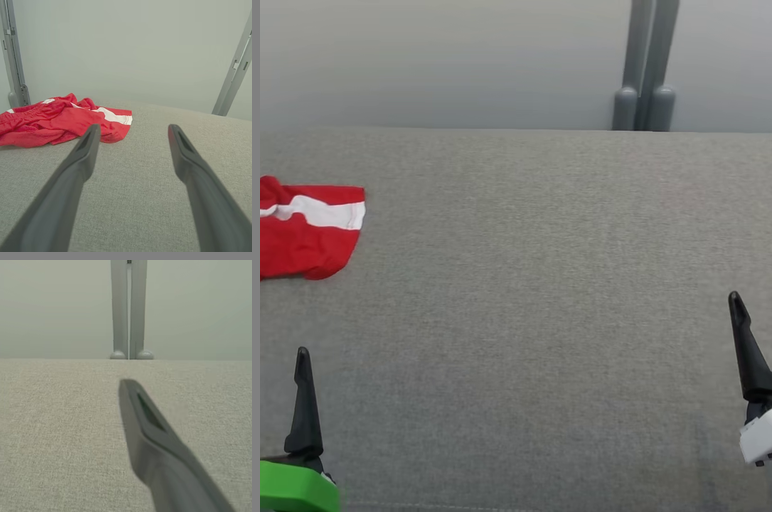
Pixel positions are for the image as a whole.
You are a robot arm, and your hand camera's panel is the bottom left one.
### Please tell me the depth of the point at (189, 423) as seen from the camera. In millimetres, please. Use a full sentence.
The depth of the point at (189, 423) is 363 mm.

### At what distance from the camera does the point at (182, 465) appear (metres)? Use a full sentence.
The z-distance from the camera to the point at (182, 465) is 0.081 m.

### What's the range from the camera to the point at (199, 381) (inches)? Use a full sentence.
Relative to the camera, the point at (199, 381) sits at a depth of 17.5 in.

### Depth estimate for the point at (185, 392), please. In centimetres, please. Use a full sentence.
The range from the camera to the point at (185, 392) is 41.8 cm.

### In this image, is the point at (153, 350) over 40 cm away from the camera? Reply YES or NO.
YES.

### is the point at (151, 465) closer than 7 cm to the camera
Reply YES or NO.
NO.

